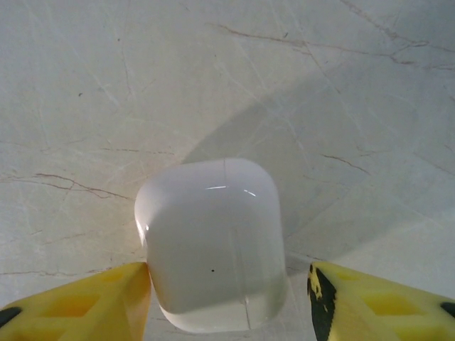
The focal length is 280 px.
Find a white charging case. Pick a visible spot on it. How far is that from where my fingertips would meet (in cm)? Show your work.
Where the fingertips would meet: at (228, 276), depth: about 9.3 cm
White charging case: at (209, 222), depth: about 8.4 cm
Forward = object depth - fingertip depth = 8.4 - 9.3 = -0.9 cm
Right of the fingertips: about -0.6 cm
Down from the fingertips: about -2.0 cm
Distance = sqrt(forward^2 + right^2 + down^2) = sqrt((-0.9)^2 + (-0.6)^2 + (-2.0)^2) = 2.3 cm
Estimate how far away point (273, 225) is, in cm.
9.1
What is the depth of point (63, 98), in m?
0.087
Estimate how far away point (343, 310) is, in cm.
6.8
